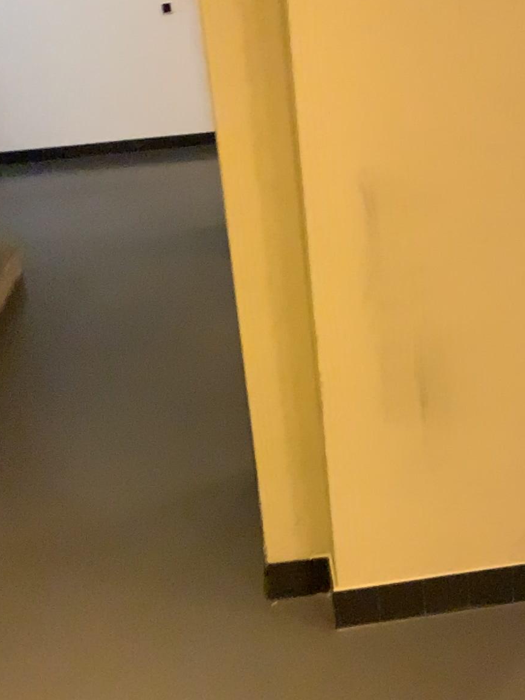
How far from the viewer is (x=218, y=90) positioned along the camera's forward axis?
1.89 m

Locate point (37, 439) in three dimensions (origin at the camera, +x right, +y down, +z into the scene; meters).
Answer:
(-0.71, 0.28, 3.08)

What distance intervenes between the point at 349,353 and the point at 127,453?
4.18ft

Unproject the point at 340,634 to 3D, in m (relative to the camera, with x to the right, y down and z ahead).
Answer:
(0.17, 0.61, 2.08)

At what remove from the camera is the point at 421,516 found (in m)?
2.01

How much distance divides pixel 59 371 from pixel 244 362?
5.54 feet

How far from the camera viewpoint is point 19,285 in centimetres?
441

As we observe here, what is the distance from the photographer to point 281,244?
1871mm

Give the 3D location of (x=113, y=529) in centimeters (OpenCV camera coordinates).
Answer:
(-39, 47, 257)

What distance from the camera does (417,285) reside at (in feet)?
5.93

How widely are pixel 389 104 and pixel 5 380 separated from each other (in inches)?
88.3

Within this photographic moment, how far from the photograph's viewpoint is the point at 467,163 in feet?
5.65

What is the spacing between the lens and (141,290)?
4279 mm

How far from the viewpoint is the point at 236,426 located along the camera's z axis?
9.99 feet

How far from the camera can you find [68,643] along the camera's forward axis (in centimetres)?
215

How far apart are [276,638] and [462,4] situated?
1338mm
